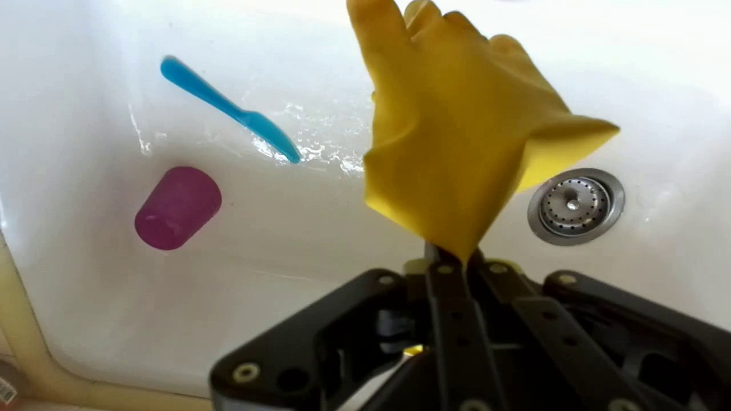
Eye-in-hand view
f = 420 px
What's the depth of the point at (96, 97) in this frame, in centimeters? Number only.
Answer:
44.2
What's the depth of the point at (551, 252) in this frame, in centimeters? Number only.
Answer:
54.6
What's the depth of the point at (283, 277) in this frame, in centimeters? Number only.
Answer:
59.1
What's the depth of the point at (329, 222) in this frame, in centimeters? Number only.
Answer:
54.0
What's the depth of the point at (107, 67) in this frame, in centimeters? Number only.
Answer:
43.8
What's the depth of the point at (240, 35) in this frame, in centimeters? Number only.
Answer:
42.2
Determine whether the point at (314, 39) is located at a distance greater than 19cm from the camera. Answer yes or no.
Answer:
yes
